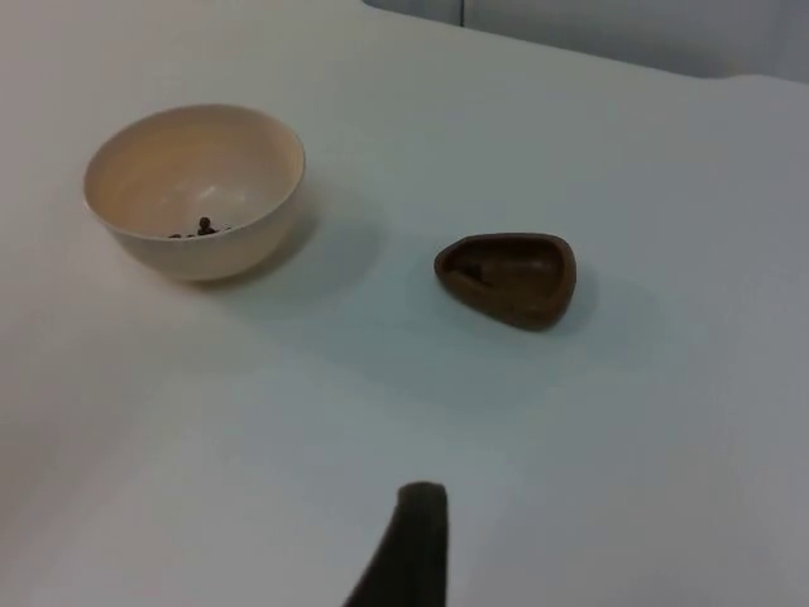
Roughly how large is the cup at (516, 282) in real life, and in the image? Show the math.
Real size ≈ 8.9 cm
Edge pixels: (439, 282), (575, 282)
Size in pixels = 575 - 439 = 136 px
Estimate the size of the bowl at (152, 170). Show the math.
Real size ≈ 14.0 cm
Edge pixels: (84, 192), (298, 192)
Size in pixels = 298 - 84 = 214 px
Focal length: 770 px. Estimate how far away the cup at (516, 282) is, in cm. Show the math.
Depth = focal length · real size / size in pixels = 770 · 8.9 / 136 = 50.4 cm
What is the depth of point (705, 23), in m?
0.688
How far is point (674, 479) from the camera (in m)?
0.428
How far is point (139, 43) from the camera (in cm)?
75.8
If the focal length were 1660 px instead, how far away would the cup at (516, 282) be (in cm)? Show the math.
Depth = focal length · real size / size in pixels = 1660 · 8.9 / 136 = 108.6 cm
